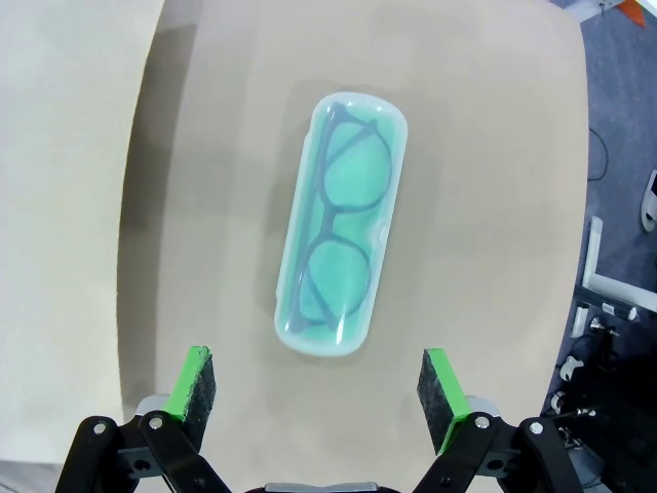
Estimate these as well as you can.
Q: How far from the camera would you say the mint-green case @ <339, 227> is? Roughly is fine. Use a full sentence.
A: The mint-green case @ <339, 227> sits 9 in from the camera.
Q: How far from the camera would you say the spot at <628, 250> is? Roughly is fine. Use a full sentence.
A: The spot at <628, 250> sits 50 in from the camera.
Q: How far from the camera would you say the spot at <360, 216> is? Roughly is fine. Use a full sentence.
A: The spot at <360, 216> sits 9 in from the camera.
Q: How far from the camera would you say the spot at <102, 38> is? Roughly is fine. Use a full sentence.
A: The spot at <102, 38> sits 6 in from the camera.
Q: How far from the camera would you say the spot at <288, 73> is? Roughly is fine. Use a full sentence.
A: The spot at <288, 73> sits 9 in from the camera.
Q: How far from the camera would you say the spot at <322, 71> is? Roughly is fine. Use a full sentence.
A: The spot at <322, 71> sits 9 in from the camera.
